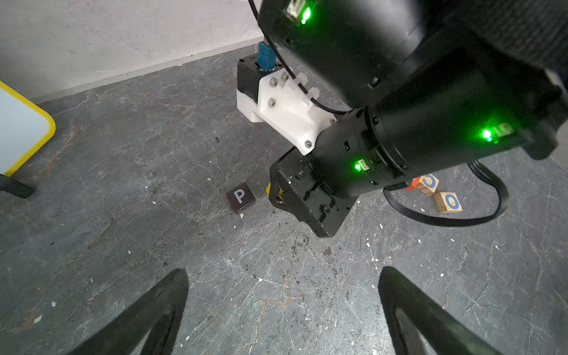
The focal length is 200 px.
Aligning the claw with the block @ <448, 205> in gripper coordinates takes 27 cm right and 10 cm down.
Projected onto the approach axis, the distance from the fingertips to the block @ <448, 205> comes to 20 cm.
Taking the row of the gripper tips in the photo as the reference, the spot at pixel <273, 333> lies below it.
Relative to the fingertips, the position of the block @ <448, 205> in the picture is higher.
